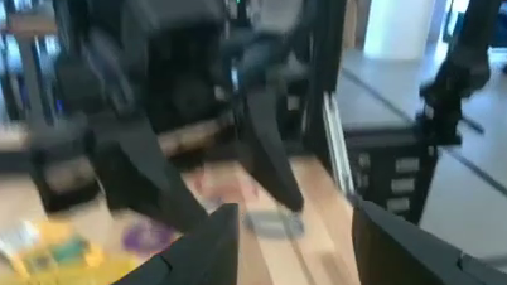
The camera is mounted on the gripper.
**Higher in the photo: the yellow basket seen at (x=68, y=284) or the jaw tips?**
the jaw tips

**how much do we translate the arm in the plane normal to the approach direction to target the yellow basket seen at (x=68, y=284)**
18.3 centimetres left, 17.9 centimetres down

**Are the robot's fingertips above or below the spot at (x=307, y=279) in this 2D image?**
above

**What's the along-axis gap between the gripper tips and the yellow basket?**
19.8 centimetres

